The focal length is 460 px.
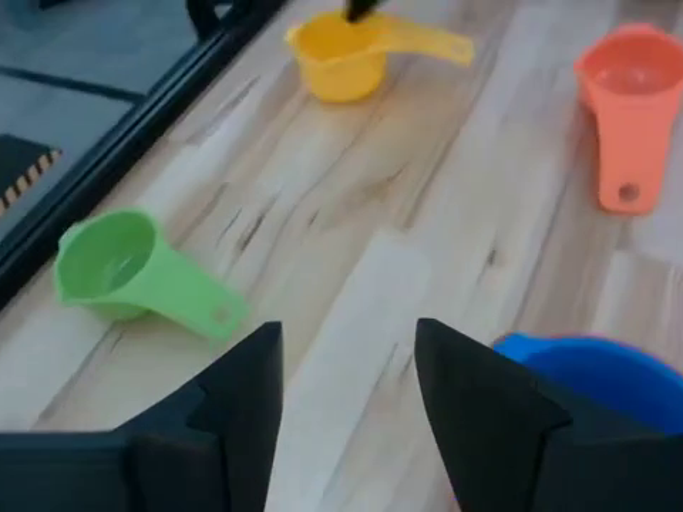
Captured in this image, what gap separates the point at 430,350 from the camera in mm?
95

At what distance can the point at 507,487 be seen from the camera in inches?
2.70

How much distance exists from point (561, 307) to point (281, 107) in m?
0.28

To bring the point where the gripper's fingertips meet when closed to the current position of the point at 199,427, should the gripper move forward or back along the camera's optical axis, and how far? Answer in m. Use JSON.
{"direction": "back", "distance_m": 0.052}

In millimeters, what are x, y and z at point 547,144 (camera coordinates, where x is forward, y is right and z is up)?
(324, 138, 76)

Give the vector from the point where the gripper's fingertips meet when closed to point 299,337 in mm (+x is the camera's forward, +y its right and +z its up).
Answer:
(161, -26, -28)

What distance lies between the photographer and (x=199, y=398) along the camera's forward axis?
66mm

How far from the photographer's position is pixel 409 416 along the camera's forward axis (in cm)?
23.6

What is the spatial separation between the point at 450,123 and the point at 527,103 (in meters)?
0.06

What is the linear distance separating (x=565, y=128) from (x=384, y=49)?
0.14 metres

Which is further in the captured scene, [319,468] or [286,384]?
[286,384]

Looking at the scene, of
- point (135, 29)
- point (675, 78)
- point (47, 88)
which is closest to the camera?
point (675, 78)

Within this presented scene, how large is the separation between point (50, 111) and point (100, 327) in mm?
2471

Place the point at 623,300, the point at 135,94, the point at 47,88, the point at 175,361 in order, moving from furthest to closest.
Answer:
1. the point at 47,88
2. the point at 135,94
3. the point at 175,361
4. the point at 623,300

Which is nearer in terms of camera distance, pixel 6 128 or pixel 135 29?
pixel 6 128

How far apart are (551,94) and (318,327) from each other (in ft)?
0.80

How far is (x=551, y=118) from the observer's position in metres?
0.34

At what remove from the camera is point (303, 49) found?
0.37 meters

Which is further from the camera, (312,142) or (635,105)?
(312,142)

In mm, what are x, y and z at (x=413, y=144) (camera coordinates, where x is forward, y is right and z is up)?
(346, 52, 82)

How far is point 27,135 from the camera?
84.19 inches

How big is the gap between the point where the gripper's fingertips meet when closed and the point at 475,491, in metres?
0.04

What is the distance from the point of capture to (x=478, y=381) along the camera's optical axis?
0.249 feet

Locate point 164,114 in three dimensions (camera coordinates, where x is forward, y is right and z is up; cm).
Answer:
(41.0, -16.3, 13.0)

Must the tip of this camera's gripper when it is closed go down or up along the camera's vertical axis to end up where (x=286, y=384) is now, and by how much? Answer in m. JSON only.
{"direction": "down", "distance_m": 0.052}

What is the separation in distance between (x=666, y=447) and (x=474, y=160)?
0.30 metres

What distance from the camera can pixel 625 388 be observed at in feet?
0.61
